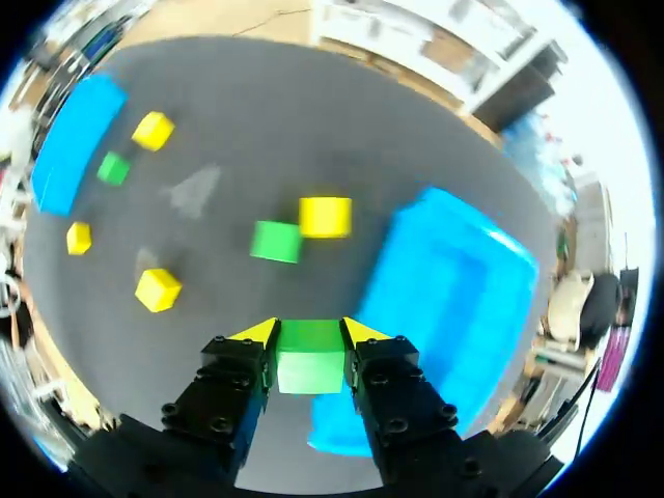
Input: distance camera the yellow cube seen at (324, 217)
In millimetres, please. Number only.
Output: 172
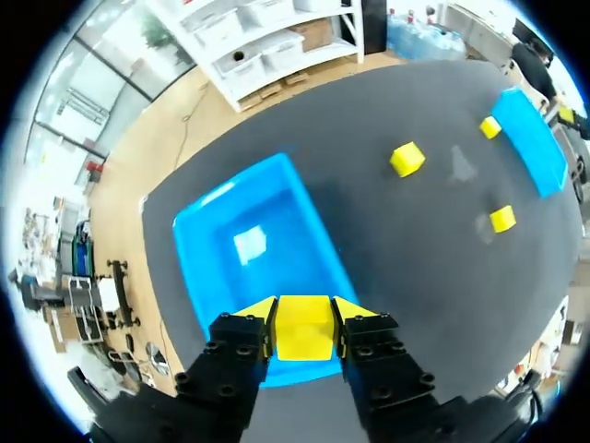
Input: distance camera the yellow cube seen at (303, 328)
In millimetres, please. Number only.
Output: 92
